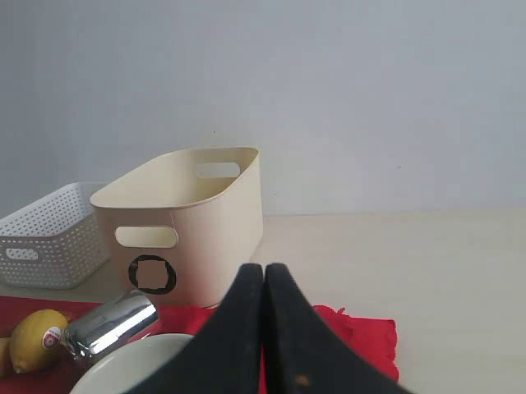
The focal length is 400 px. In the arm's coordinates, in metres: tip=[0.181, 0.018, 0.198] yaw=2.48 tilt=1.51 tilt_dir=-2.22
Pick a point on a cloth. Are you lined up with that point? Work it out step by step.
Cloth: at (371, 336)
Where the gripper would land, going straight down: below the picture
Gap right in the picture ≈ 0.078 m
Gap up in the picture ≈ 0.198 m
Picture right, in the arm's axes = (cos(yaw), sin(yaw)) = (cos(2.48), sin(2.48)) = (-0.789, 0.614)
Picture up, in the arm's axes = (-sin(yaw), cos(yaw)) = (-0.614, -0.789)
Move = gap right × picture right + gap up × picture up = 0.078 × (-0.789, 0.614) + 0.198 × (-0.614, -0.789) = (-0.183, -0.108) m
Goal = tip + move = (0.181, 0.018) + (-0.183, -0.108) = (-0.002, -0.090) m
Distance to move = √((-0.183)² + (-0.108)²) = 0.212 m
Lined up (within 0.02 m)? 0.212 ≥ 0.02, so no
